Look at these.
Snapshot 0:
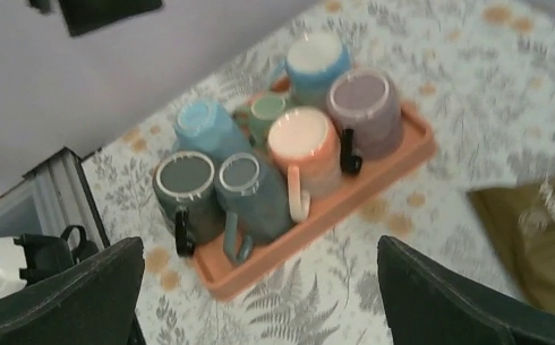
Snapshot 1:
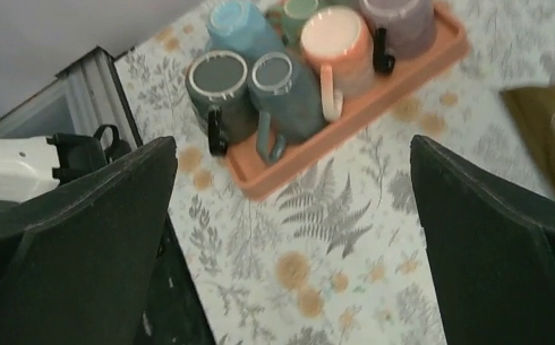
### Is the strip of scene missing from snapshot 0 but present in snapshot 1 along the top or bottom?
bottom

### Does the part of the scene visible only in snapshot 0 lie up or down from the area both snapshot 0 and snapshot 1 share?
up

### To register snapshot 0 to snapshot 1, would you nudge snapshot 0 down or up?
up

